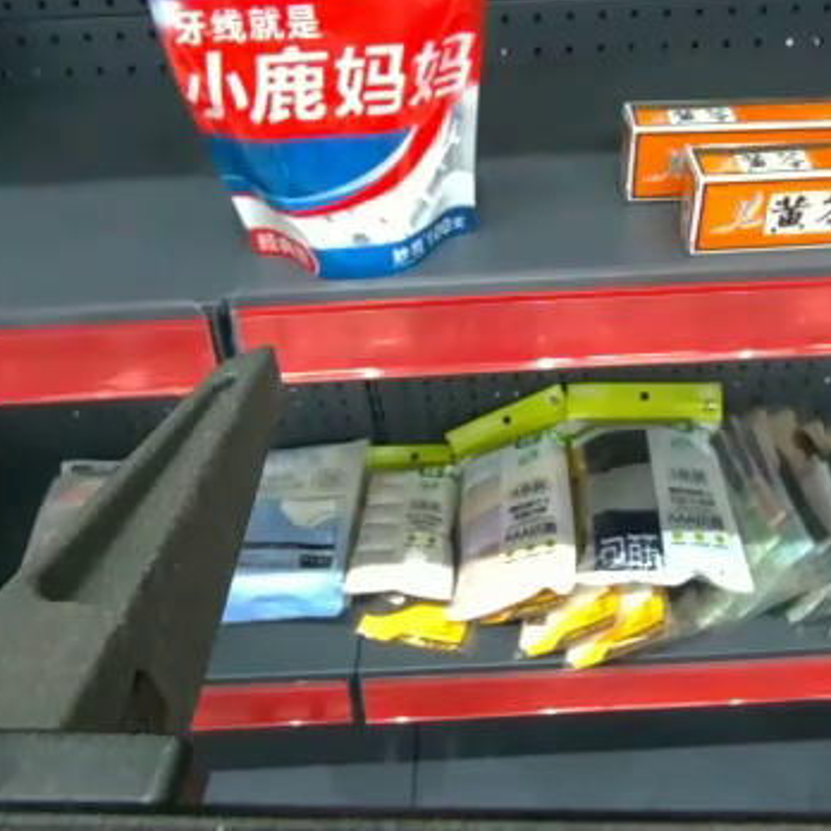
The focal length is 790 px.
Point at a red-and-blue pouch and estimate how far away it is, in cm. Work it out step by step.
Position in the image: (323, 115)
Edges: (197, 125), (476, 125)
Size in pixels = 476 - 197 = 279 px
Physical size: about 13.0 cm
Distance = focal length * physical size / size in pixels = 790 * 13.0 / 279 = 36.8 cm
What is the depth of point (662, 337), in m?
0.406
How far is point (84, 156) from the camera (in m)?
0.528
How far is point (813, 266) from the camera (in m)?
0.405
